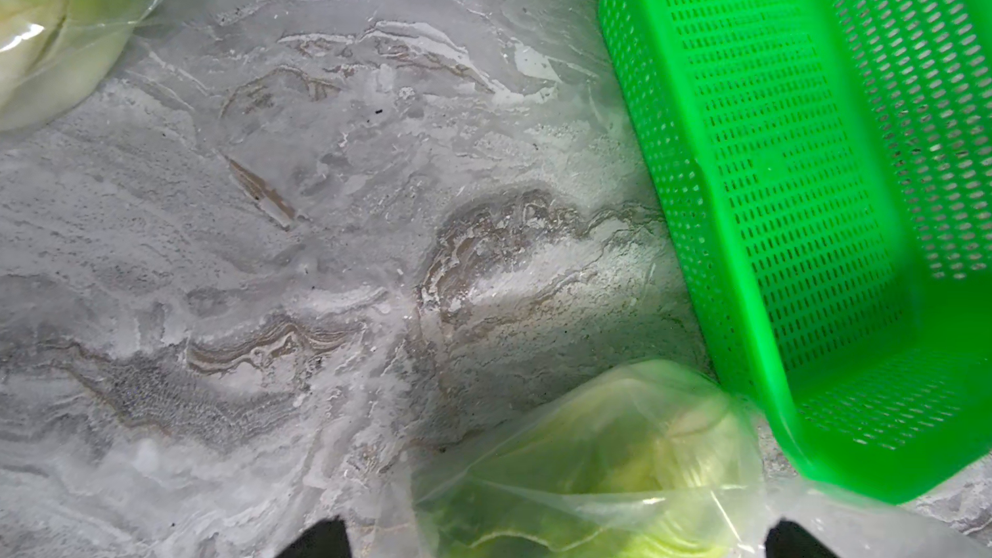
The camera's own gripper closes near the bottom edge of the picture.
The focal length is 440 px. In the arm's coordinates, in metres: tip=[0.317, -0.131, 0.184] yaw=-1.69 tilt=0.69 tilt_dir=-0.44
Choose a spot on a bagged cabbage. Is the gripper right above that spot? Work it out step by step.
Bagged cabbage: at (584, 512)
Going straight down, the gripper lands at: (485, 447)
Offset right in the picture ≈ 0.036 m
Offset up in the picture ≈ -0.019 m
Picture right, in the arm's axes = (cos(yaw), sin(yaw)) = (cos(-1.69), sin(-1.69)) = (-0.119, -0.993)
Picture up, in the arm's axes = (-sin(yaw), cos(yaw)) = (0.993, -0.119)
Move = offset right · picture right + offset up · picture up = 0.036 · (-0.119, -0.993) + (-0.019) · (0.993, -0.119) = (-0.023, -0.033) m
Goal = tip + move = (0.317, -0.131) + (-0.023, -0.033) = (0.294, -0.164) m
Length of the move = √((-0.023)² + (-0.033)²) = 0.040 m
Lined up (within 0.02 m)? 0.040 ≥ 0.02, so no
